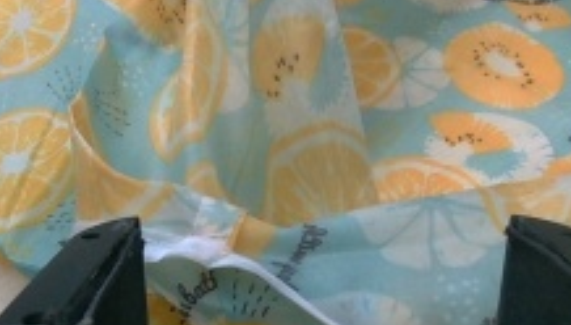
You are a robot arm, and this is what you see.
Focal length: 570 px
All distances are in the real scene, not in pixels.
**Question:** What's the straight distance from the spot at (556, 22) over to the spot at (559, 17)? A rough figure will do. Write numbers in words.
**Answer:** three millimetres

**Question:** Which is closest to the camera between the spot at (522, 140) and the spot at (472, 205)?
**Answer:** the spot at (472, 205)

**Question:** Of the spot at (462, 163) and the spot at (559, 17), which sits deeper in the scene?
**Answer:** the spot at (559, 17)

